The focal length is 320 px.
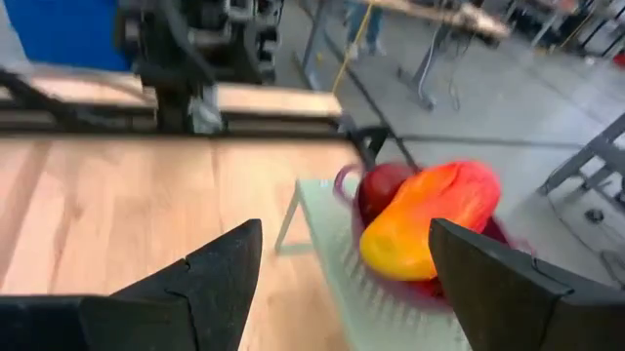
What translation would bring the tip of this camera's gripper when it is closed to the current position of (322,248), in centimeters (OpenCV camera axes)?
(-0.2, 5.2, 20.3)

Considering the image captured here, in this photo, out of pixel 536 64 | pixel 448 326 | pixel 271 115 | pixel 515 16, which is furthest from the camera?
pixel 515 16

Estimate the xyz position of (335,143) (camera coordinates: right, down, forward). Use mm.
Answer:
(46, -71, 690)

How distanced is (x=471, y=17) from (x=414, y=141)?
3.669 ft

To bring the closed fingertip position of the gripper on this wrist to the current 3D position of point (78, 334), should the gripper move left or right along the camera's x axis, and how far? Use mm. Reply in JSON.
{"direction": "left", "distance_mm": 37}

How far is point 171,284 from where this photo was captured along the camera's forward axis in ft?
0.202

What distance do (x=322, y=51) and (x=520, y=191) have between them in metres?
2.151

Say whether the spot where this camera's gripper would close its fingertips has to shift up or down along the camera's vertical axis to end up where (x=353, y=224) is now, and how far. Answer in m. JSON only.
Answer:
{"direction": "down", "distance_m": 0.022}

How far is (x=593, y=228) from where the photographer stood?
225.5cm

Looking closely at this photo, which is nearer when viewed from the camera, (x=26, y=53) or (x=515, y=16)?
(x=26, y=53)

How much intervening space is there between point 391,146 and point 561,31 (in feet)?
17.410

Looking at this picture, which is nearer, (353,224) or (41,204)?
(353,224)

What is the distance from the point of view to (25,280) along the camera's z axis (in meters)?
0.352

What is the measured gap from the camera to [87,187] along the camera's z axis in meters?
0.451

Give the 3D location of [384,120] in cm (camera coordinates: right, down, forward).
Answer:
(55.5, -44.7, 251.4)

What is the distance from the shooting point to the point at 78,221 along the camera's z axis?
414 mm

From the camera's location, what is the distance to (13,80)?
0.427m

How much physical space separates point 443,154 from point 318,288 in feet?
7.289

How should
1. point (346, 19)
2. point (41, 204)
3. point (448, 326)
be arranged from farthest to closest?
point (346, 19) → point (41, 204) → point (448, 326)

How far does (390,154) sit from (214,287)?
2.222 metres

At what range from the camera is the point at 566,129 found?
3475 mm

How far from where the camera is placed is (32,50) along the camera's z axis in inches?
69.91

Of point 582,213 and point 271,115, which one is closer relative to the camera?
point 271,115

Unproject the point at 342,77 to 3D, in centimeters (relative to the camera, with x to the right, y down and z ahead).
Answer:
(25.2, -90.0, 286.6)

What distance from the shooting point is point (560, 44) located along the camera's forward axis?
5.429 metres

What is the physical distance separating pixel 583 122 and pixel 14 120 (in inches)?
196.25

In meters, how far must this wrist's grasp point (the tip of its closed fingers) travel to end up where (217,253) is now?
0.047
